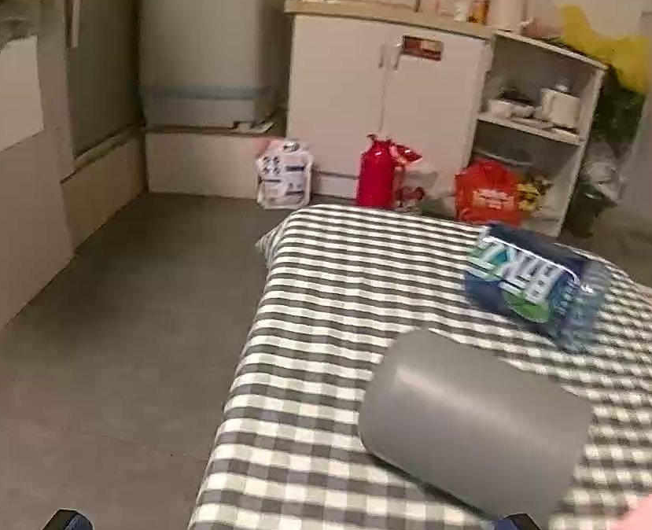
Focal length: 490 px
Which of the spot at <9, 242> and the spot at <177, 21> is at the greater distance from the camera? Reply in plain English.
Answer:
My answer is the spot at <177, 21>.
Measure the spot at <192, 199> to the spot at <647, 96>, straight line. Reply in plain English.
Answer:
The distance is about 2.07 meters.
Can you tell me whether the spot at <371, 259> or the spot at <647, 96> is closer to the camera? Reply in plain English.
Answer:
The spot at <371, 259> sits closer.
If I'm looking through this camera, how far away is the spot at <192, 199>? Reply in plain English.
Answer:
Close to 1.89 meters.
